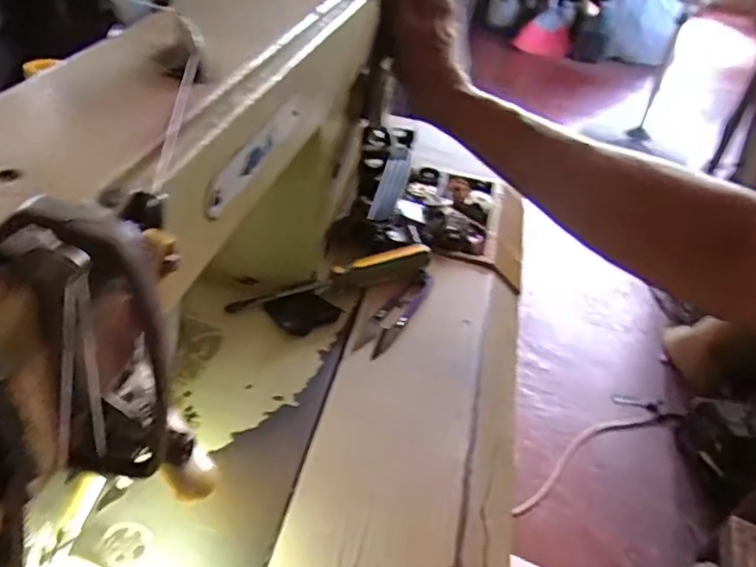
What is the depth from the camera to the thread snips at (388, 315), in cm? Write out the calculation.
Edge pixels: (432, 278), (371, 356)
True size across the line of sight ≈ 7.5 cm
Size in the image = sqrt((432 - 371)^2 + (356 - 278)^2) = 99 px
Focal length ≈ 610 px
Depth = focal length * true size / size in the image = 610 * 7.5 / 99 = 46.2 cm
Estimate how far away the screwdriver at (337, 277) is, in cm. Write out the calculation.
Edge pixels: (224, 310), (432, 253)
True size across the line of sight ≈ 16.7 cm
Size in the image = sqrt((432 - 224)^2 + (310 - 253)^2) = 216 px
Depth = focal length * true size / size in the image = 610 * 16.7 / 216 = 47.2 cm
